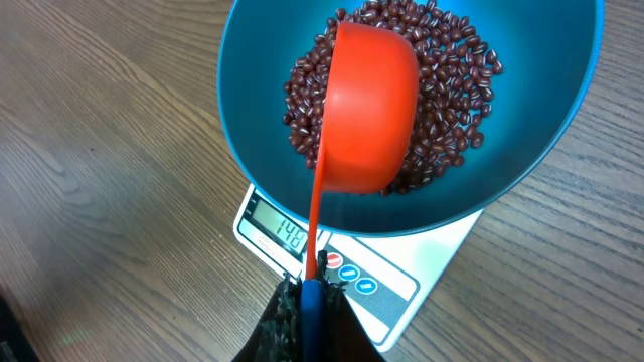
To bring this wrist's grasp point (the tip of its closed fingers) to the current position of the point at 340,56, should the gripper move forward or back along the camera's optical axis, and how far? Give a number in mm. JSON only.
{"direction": "forward", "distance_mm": 23}

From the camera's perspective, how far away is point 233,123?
0.581 ft

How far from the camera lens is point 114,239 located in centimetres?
35.4

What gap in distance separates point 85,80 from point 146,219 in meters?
0.21

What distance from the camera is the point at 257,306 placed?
0.28 m

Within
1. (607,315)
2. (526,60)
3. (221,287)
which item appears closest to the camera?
(526,60)

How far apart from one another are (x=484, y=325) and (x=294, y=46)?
0.22m

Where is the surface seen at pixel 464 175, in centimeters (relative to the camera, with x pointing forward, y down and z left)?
(17.2, -0.2, -7.7)

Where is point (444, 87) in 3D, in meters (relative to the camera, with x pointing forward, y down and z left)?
(0.180, -0.051, -0.069)

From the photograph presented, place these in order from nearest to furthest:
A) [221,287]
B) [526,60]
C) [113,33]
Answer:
[526,60]
[221,287]
[113,33]

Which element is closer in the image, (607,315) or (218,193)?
(607,315)

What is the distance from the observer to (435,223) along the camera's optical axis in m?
0.13

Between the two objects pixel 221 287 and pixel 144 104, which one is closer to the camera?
pixel 221 287

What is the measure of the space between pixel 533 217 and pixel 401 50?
146 millimetres

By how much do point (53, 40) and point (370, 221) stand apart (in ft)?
1.68

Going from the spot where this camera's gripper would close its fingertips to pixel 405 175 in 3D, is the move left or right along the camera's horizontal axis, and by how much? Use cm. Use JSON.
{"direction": "right", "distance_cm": 4.9}

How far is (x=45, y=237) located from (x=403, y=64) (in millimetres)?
486

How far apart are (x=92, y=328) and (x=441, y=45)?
0.44 meters

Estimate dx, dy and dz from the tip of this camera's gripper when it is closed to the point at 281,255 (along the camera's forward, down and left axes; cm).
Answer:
(15.5, 2.4, 2.9)

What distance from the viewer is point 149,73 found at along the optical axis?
0.35 meters

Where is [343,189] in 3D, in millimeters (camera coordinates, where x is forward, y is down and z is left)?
(135, 4, -10)

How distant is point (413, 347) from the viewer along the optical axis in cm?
22.3

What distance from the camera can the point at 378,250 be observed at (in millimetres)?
214

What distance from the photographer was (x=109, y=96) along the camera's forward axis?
1.234ft

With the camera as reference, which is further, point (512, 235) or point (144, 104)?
point (144, 104)

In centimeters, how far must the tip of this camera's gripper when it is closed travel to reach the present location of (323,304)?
1.7

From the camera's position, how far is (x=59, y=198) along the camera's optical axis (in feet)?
1.31
